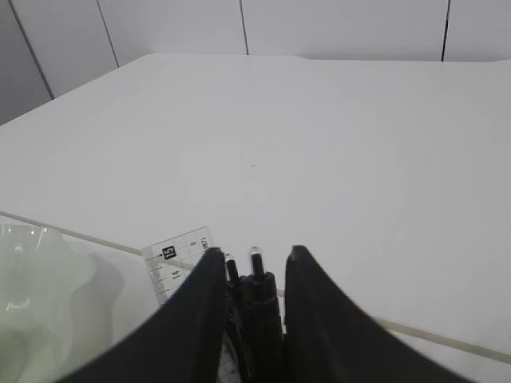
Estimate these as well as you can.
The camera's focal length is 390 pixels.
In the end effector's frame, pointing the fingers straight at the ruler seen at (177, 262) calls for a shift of 33 millimeters left and 32 millimeters down.
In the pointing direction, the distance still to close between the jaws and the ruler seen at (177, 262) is 42 millimeters.
